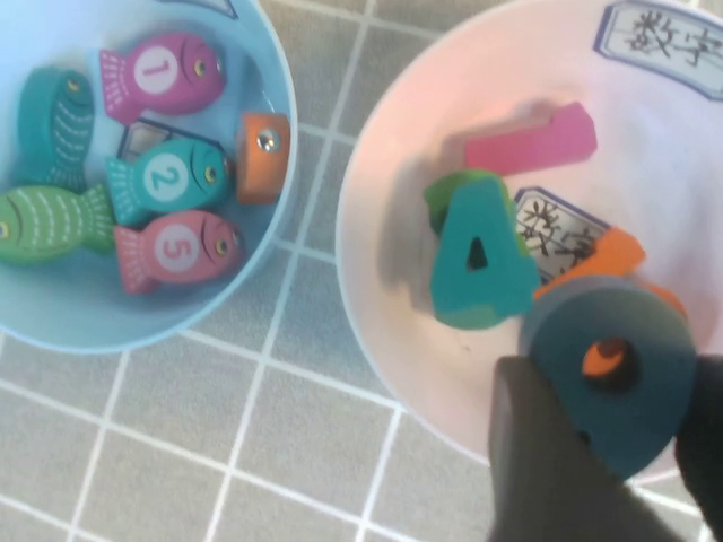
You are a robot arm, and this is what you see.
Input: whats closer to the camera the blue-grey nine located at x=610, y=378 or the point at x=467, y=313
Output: blue-grey nine located at x=610, y=378
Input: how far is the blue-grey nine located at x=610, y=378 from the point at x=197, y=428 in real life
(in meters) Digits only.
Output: 0.156
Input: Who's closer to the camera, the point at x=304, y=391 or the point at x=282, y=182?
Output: point at x=282, y=182
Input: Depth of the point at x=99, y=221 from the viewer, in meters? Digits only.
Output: 0.228
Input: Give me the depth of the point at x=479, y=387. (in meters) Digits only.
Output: 0.211
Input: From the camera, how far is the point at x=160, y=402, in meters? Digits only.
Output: 0.240
